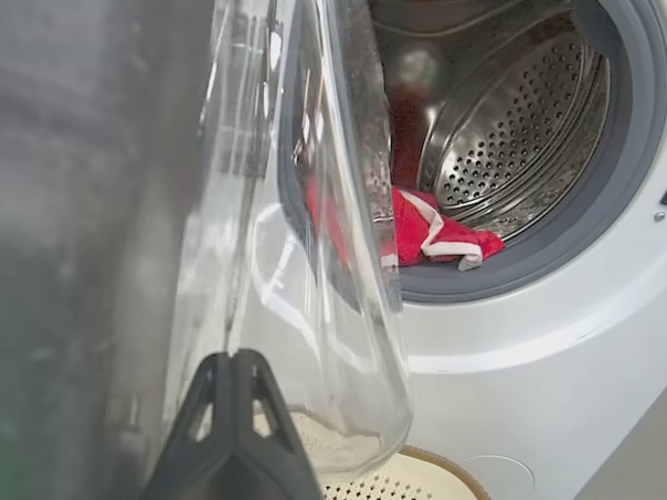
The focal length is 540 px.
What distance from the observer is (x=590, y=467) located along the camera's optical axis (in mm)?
624

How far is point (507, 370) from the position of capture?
56.7cm

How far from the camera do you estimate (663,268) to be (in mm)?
520

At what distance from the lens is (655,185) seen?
0.491 m

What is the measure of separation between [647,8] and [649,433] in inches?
29.60

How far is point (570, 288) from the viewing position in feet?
1.773

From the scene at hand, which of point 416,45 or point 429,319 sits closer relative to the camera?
point 429,319

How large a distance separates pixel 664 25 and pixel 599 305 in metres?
0.243

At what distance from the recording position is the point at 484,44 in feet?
2.410

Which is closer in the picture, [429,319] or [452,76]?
[429,319]

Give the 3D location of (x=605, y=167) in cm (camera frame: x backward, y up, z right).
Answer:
(-49.7, 6.9, 22.6)

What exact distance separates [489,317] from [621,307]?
0.113m

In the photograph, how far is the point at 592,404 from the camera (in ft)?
1.912

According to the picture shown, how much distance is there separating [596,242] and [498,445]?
0.811 ft

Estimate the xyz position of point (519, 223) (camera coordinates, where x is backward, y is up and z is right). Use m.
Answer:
(-0.568, 0.025, 0.179)

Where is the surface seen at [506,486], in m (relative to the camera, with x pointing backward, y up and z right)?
(-0.648, -0.273, 0.196)

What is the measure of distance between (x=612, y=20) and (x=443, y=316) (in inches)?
11.25

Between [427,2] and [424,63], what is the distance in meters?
0.077

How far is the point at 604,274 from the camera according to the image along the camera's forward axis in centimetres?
53.2

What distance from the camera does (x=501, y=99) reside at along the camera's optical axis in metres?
0.763
